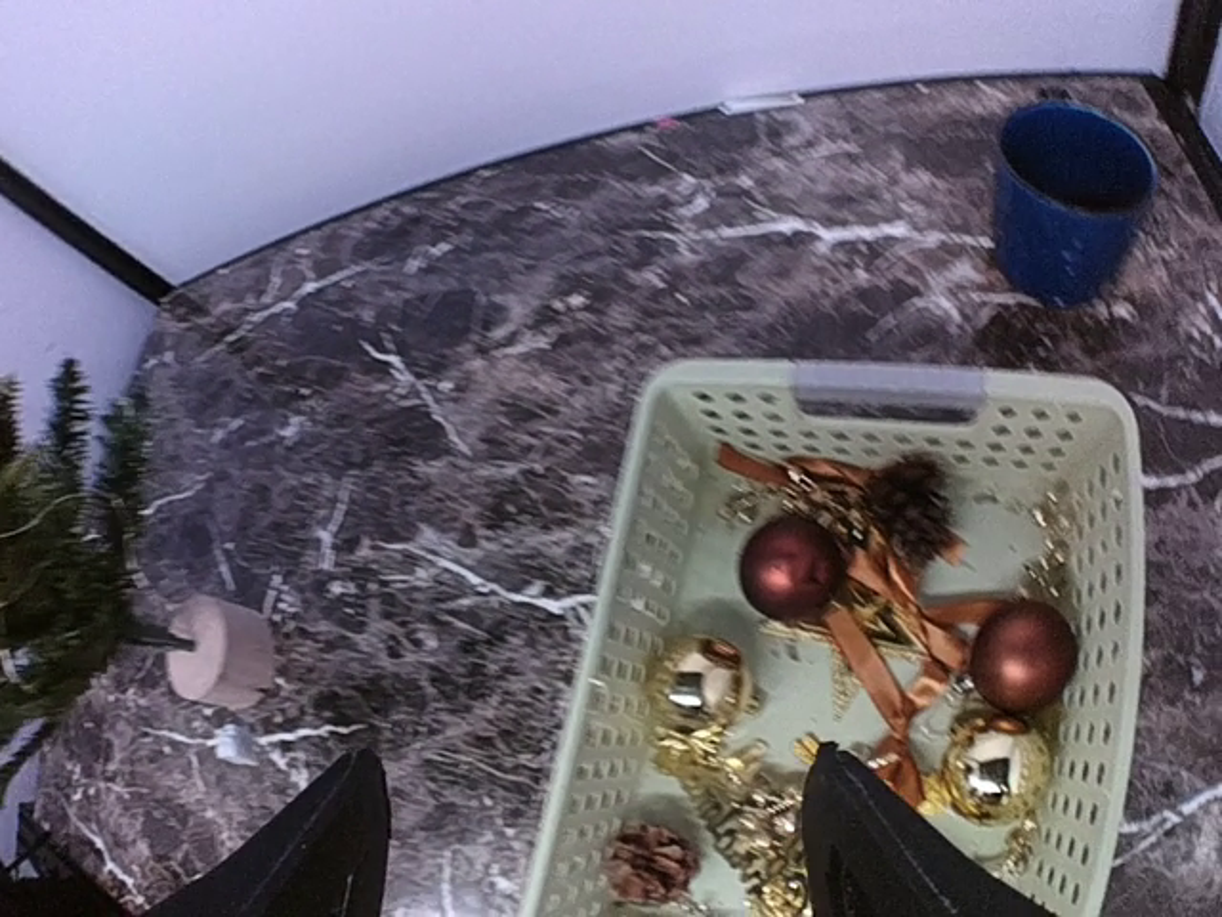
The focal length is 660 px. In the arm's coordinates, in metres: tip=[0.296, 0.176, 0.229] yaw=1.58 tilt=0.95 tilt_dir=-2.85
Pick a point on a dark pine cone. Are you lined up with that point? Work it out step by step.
Dark pine cone: pixel (652, 864)
Going straight down, the gripper lands at: (768, 758)
Offset right in the picture ≈ -0.050 m
Offset up in the picture ≈ -0.047 m
Picture right, in the arm's axes = (cos(yaw), sin(yaw)) = (cos(1.58), sin(1.58)) = (-0.009, 1.000)
Picture up, in the arm's axes = (-sin(yaw), cos(yaw)) = (-1.000, -0.009)
Move = offset right × picture right + offset up × picture up = -0.050 × (-0.009, 1.000) + (-0.047) × (-1.000, -0.009) = (0.047, -0.050) m
Target = tip + move = (0.296, 0.176) + (0.047, -0.050) = (0.343, 0.126) m
Distance to move = √(0.047² + (-0.050)²) = 0.069 m
Lined up (within 0.02 m)? 0.069 ≥ 0.02, so no
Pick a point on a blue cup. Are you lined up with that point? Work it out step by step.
Blue cup: pixel (1075, 172)
Going straight down, the gripper lands at: (768, 758)
Offset right in the picture ≈ 0.230 m
Offset up in the picture ≈ 0.273 m
Picture right, in the arm's axes = (cos(yaw), sin(yaw)) = (cos(1.58), sin(1.58)) = (-0.009, 1.000)
Picture up, in the arm's axes = (-sin(yaw), cos(yaw)) = (-1.000, -0.009)
Move = offset right × picture right + offset up × picture up = 0.230 × (-0.009, 1.000) + 0.273 × (-1.000, -0.009) = (-0.275, 0.228) m
Target = tip + move = (0.296, 0.176) + (-0.275, 0.228) = (0.021, 0.404) m
Distance to move = √((-0.275)² + 0.228²) = 0.357 m
Lined up (within 0.02 m)? 0.357 ≥ 0.02, so no
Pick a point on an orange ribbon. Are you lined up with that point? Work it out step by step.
Orange ribbon: pixel (875, 568)
Going straight down, the gripper lands at: (768, 758)
Offset right in the picture ≈ 0.058 m
Offset up in the picture ≈ 0.081 m
Picture right, in the arm's axes = (cos(yaw), sin(yaw)) = (cos(1.58), sin(1.58)) = (-0.009, 1.000)
Picture up, in the arm's axes = (-sin(yaw), cos(yaw)) = (-1.000, -0.009)
Move = offset right × picture right + offset up × picture up = 0.058 × (-0.009, 1.000) + 0.081 × (-1.000, -0.009) = (-0.082, 0.057) m
Target = tip + move = (0.296, 0.176) + (-0.082, 0.057) = (0.214, 0.233) m
Distance to move = √((-0.082)² + 0.057²) = 0.100 m
Lined up (within 0.02 m)? 0.100 ≥ 0.02, so no
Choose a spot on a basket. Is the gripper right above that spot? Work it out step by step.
Basket: pixel (1020, 434)
Going straight down, the gripper lands at: (768, 758)
Offset right in the picture ≈ 0.131 m
Offset up in the picture ≈ 0.119 m
Picture right, in the arm's axes = (cos(yaw), sin(yaw)) = (cos(1.58), sin(1.58)) = (-0.009, 1.000)
Picture up, in the arm's axes = (-sin(yaw), cos(yaw)) = (-1.000, -0.009)
Move = offset right × picture right + offset up × picture up = 0.131 × (-0.009, 1.000) + 0.119 × (-1.000, -0.009) = (-0.120, 0.130) m
Target = tip + move = (0.296, 0.176) + (-0.120, 0.130) = (0.176, 0.306) m
Distance to move = √((-0.120)² + 0.130²) = 0.177 m
Lined up (within 0.02 m)? 0.177 ≥ 0.02, so no
